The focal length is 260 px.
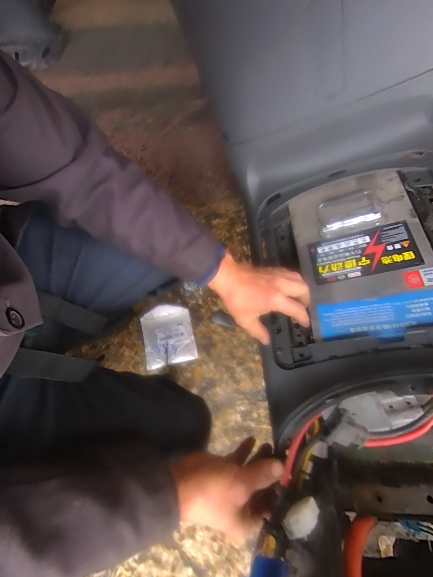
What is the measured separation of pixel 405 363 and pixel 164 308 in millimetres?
531

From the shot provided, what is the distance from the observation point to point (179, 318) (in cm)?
69.9

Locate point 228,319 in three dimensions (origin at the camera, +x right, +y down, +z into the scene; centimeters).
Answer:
(3.1, 8.0, 70.1)

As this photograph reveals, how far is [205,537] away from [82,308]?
50.9 centimetres

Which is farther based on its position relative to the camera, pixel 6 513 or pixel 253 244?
pixel 253 244

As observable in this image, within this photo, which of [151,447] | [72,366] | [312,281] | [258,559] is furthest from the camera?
[312,281]

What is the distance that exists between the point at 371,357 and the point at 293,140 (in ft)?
1.276

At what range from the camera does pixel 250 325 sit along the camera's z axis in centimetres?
38.2

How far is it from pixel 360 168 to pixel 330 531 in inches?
20.64

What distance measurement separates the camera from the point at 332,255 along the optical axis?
434 millimetres

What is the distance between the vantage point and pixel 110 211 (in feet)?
0.990

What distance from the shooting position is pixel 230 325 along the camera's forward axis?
27.21 inches

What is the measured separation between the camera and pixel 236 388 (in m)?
0.646

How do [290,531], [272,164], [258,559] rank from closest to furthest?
1. [258,559]
2. [290,531]
3. [272,164]

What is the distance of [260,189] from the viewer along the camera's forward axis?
518mm

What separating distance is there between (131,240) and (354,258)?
336 millimetres

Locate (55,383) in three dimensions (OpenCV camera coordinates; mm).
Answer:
(-209, 123, 348)

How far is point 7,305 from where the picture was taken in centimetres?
23.7

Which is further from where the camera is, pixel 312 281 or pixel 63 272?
pixel 312 281

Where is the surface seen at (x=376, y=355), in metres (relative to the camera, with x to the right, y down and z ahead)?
(0.204, 0.085, 0.339)

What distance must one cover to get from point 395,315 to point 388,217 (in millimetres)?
162

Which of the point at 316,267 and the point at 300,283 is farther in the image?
the point at 316,267

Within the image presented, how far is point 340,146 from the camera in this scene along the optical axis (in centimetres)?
45.6
